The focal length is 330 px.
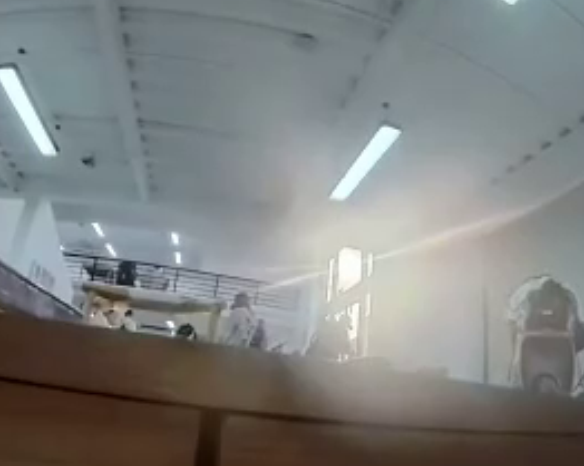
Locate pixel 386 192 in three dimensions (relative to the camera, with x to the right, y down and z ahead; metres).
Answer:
(1.135, -0.508, 4.207)

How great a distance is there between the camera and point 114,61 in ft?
8.406

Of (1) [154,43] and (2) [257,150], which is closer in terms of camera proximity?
(1) [154,43]

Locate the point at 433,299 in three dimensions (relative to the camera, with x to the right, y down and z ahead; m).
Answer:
(1.914, 0.813, 4.377)

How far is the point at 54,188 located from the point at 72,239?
1359 mm

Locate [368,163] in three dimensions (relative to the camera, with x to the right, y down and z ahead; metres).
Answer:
(0.697, -0.644, 3.214)

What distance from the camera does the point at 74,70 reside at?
2701 mm

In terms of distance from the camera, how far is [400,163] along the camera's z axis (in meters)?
3.719

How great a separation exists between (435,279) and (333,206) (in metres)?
1.680

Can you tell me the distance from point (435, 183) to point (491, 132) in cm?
95.7

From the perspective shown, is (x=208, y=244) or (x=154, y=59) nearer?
(x=154, y=59)

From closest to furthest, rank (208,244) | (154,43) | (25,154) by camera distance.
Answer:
1. (154,43)
2. (25,154)
3. (208,244)

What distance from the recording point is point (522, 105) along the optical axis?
274.8cm

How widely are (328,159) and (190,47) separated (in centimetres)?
177.9

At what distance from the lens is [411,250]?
5168 mm

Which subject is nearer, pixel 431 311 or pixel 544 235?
pixel 544 235

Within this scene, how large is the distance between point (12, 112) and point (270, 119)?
2711 mm

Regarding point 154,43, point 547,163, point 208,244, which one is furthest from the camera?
point 208,244

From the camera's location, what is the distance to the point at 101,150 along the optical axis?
3.712 m

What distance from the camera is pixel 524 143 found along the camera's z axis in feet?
10.247

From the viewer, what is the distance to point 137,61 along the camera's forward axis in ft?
8.892

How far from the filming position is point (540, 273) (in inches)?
121.45

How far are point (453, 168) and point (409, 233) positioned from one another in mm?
1520
